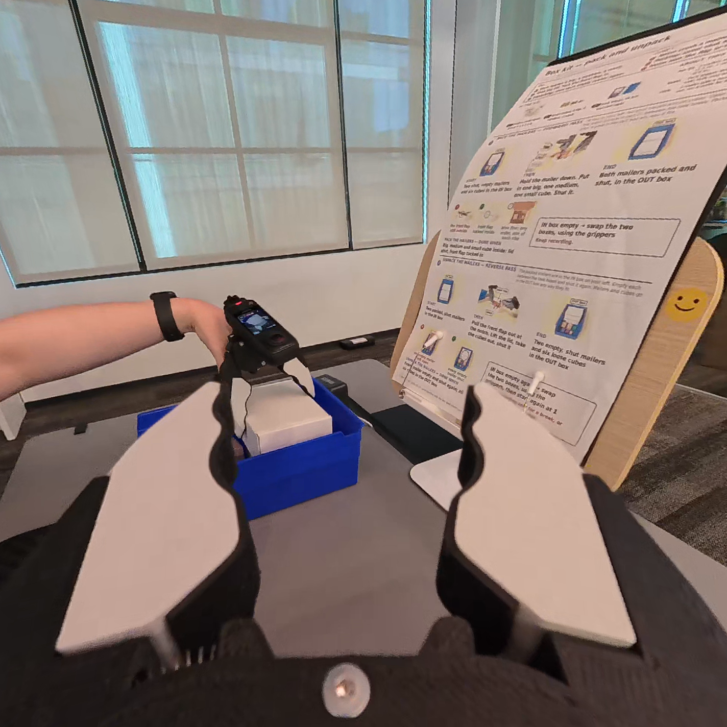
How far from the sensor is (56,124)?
242.5 centimetres

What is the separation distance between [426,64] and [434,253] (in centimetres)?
345.0

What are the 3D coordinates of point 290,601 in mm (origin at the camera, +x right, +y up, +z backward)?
(-77, -251, -408)

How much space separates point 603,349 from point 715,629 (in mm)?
334

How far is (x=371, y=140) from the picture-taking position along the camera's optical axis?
3.317 meters

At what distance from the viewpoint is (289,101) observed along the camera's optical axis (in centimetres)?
298.3

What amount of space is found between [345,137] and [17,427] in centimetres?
291.0

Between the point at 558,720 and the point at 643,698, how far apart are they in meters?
0.015

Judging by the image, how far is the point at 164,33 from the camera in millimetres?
2570

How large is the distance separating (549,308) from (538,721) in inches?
15.78

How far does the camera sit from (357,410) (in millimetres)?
812

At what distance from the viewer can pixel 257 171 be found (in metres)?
2.992

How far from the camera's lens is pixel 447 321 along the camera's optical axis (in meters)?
0.518

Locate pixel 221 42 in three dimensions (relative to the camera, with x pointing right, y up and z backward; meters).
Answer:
(-0.875, 1.953, -2.717)

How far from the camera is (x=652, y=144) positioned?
36.1cm

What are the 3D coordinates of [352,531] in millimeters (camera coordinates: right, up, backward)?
(-15, -213, -501)

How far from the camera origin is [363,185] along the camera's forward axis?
337.8 centimetres
